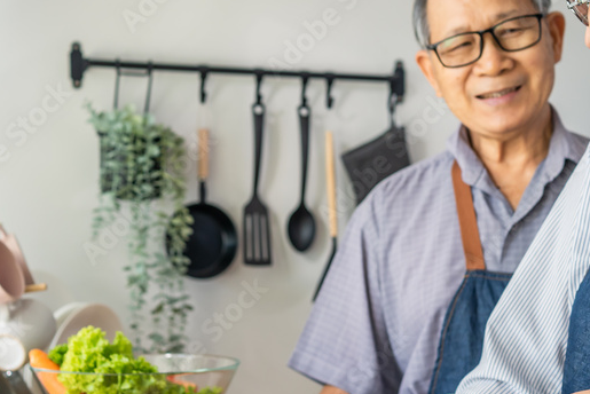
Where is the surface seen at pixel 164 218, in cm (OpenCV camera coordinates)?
(-29, 5, 195)

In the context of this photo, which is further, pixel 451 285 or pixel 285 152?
pixel 285 152

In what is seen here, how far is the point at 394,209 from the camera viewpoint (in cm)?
140

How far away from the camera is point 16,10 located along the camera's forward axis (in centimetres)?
193

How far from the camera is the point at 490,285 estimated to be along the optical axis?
1.27 meters

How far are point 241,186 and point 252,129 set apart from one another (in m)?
0.14

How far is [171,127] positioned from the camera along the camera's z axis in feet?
6.65

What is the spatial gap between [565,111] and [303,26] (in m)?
0.75

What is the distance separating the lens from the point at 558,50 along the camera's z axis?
1.38 m

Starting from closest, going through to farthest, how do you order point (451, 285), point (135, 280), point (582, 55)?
point (451, 285) → point (135, 280) → point (582, 55)

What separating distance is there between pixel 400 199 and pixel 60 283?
2.69 ft

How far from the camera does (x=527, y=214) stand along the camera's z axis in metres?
1.32

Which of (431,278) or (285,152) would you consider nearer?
(431,278)

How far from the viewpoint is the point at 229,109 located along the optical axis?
208 centimetres

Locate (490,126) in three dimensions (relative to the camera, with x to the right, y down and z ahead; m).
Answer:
(0.29, -0.11, 1.32)

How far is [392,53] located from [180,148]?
1.99 ft

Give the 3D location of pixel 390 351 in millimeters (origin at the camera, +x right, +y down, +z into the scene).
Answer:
(147, 240, 1374)

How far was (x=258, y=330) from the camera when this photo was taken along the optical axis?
2.08 metres

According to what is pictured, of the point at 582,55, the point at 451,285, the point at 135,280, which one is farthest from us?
the point at 582,55

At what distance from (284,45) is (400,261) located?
92 centimetres

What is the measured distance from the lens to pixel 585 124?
2.38 m

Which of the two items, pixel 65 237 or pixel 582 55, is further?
pixel 582 55

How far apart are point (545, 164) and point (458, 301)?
253 millimetres
